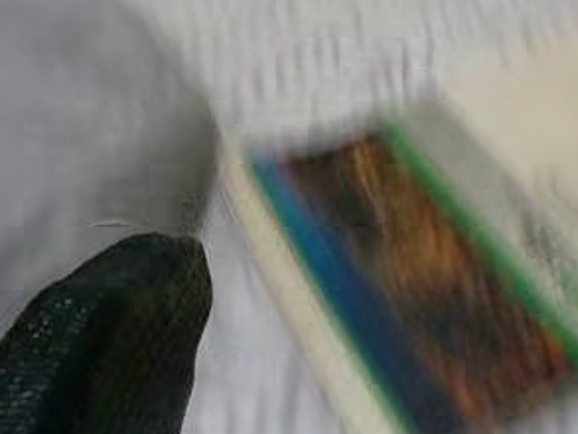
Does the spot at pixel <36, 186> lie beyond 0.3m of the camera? Yes.
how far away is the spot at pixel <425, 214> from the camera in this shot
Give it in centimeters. About 40.7cm from the camera.
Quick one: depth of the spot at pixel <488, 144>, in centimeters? Estimated at 43.8cm.
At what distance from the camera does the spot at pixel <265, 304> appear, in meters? Approximately 0.385m.
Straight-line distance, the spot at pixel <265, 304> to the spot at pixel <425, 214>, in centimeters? About 9.4cm apart.
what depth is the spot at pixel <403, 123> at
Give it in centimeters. I'd say 47.0cm.
